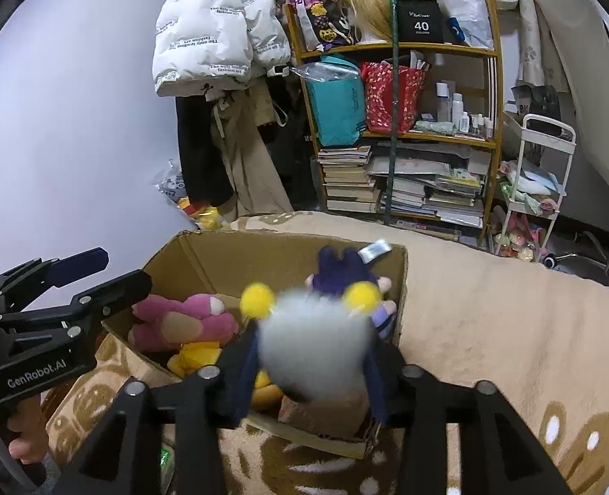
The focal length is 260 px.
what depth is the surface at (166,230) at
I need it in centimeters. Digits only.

107.8

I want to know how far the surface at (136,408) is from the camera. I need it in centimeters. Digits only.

5.3

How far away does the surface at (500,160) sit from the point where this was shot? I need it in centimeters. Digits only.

64.5

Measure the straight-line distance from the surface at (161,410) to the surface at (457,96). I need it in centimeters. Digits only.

102.8

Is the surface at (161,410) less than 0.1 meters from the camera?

yes

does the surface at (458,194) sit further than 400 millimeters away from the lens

yes

